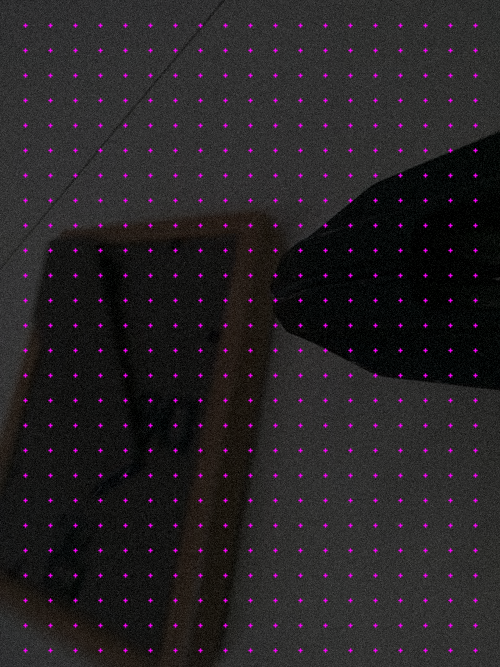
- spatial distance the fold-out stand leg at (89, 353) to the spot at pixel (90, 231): 3 inches
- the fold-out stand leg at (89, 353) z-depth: 7 inches
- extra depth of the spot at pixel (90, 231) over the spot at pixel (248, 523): 2 inches
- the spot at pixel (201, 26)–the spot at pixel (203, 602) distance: 13 inches
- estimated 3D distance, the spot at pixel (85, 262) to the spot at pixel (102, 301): 1 inch
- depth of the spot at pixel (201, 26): 10 inches
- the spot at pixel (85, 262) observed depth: 8 inches
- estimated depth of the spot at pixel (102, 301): 8 inches
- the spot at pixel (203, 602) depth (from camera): 5 inches
